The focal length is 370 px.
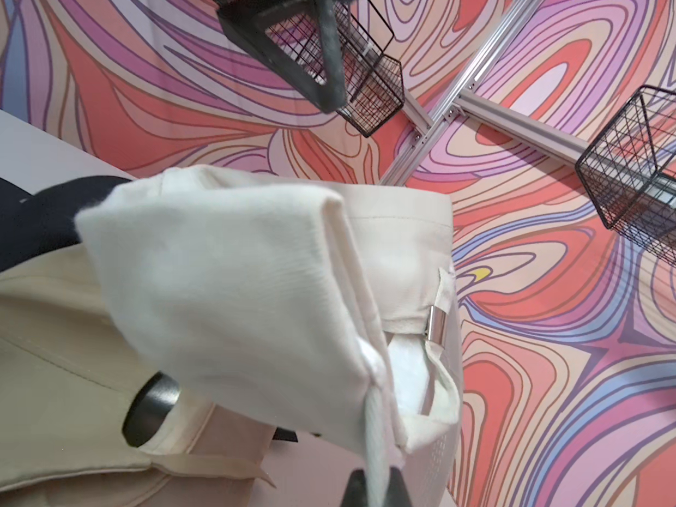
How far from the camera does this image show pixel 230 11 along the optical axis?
23.1 cm

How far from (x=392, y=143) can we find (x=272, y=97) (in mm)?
266

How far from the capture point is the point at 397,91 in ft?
1.898

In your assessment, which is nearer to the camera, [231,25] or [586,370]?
[231,25]

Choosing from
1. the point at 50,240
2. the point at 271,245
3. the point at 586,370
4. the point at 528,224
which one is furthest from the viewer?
the point at 528,224

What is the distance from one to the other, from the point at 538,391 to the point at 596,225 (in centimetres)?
24.3

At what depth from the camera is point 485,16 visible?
73.6cm

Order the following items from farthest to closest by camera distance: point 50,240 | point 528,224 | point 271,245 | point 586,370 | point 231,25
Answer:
1. point 528,224
2. point 586,370
3. point 50,240
4. point 231,25
5. point 271,245

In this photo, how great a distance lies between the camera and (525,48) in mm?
717

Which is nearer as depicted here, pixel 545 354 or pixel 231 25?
pixel 231 25

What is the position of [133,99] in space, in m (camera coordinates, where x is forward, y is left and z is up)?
(0.621, 0.309, 0.218)

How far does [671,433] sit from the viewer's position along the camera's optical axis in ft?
1.163

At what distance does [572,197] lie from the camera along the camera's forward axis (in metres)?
0.544

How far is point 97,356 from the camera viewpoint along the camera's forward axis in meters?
0.250

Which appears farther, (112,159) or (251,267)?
(112,159)

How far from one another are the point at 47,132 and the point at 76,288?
1.546 ft

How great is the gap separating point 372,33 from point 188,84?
323 millimetres

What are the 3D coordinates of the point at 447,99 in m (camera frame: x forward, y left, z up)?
(0.783, -0.237, 0.305)

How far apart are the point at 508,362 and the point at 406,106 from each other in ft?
1.634

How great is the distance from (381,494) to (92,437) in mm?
215

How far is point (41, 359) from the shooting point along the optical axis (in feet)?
0.770

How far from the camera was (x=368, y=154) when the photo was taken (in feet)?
2.619

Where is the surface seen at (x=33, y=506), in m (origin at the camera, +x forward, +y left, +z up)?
(0.156, 0.121, -0.096)
